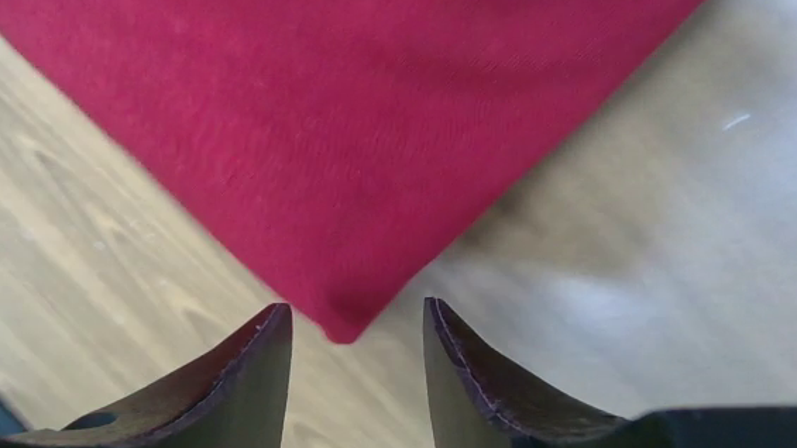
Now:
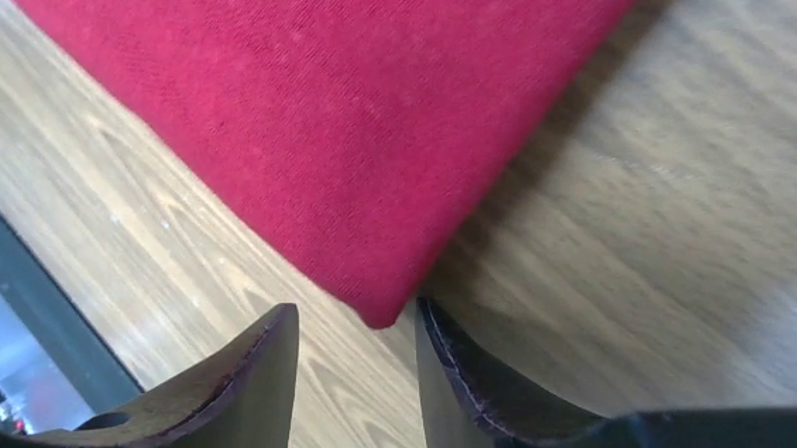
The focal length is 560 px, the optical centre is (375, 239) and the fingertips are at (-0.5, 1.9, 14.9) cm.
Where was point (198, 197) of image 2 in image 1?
[150, 224]
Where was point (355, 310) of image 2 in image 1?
[321, 326]
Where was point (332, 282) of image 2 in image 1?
[306, 299]
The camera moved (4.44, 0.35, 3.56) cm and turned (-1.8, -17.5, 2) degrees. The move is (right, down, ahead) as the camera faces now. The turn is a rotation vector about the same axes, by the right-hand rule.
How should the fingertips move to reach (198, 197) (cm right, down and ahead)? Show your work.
Same point in image 1: (150, 224)
Lens distortion: small
With the camera's turn undone = (150, 224) rotated by (1.8, 17.5, -2) degrees = (331, 212)
Disparity in x = 331 - 198 = 133 px
Pixels from centre = 331 - 375 = -44 px
Depth = (focal length * move right - pixels from centre * move ahead) / disparity = (560 * 4.44 - (-44) * 3.56) / 133 = (2486.4 - (-156.64)) / 133 = 2643.04 / 133 = 19.9 cm
Right of the camera = (x - centre x) * depth / focal length = (198 - 375) * 19.9 / 560 = -6.3 cm
Down from the camera = (y - centre y) * depth / focal length = (197 - 239) * 19.9 / 560 = -1.5 cm
From the fingertips = (right, down, depth) - fingertips = (-6.3, -1.5, 19.9) - (-0.5, 1.9, 14.9) = (-5.8, -3.4, 5.0) cm
Between the fingers? no
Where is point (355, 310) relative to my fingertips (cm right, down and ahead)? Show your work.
Same point in image 1: (321, 326)
Lens distortion: small
With the camera's turn undone = (321, 326) rotated by (1.8, 17.5, -2) degrees = (497, 308)
Disparity in x = 497 - 355 = 142 px
Pixels from centre = 497 - 375 = 122 px
Depth = (focal length * move right - pixels from centre * move ahead) / disparity = (560 * 4.44 - 122 * 3.56) / 142 = (2486.4 - 434.32) / 142 = 2052.08 / 142 = 14.5 cm
Right of the camera = (x - centre x) * depth / focal length = (355 - 375) * 14.5 / 560 = -0.5 cm
Down from the camera = (y - centre y) * depth / focal length = (310 - 239) * 14.5 / 560 = 1.8 cm
From the fingertips = (right, down, depth) - fingertips = (-0.5, 1.8, 14.5) - (-0.5, 1.9, 14.9) = (0.0, -0.1, -0.4) cm
Between the fingers? yes
